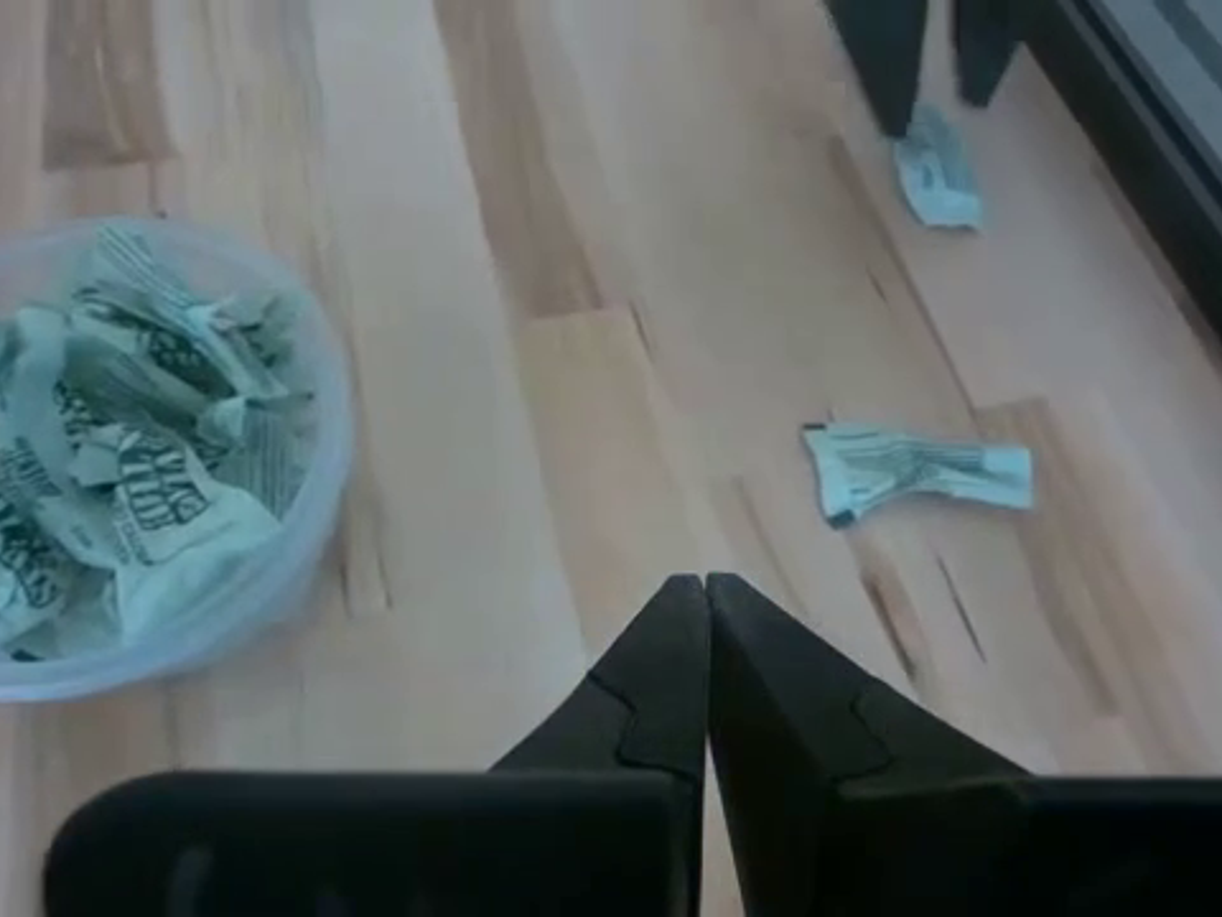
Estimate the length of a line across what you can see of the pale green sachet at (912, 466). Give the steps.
Physical span ~ 5.8 cm
Opposite edges: (817, 476), (1030, 455)
Span in the image = sqrt((1030 - 817)**2 + (476 - 455)**2) = 214 px
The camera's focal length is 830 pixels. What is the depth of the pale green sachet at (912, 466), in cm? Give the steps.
Distance from the camera = focal length * physical span / span in the image = 830 * 5.8 / 214 = 22.5 cm
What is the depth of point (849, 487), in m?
0.226
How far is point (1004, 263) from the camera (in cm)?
27.2
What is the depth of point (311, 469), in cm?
16.3
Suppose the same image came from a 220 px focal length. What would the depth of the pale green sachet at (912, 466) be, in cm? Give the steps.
Distance from the camera = focal length * physical span / span in the image = 220 * 5.8 / 214 = 6.0 cm
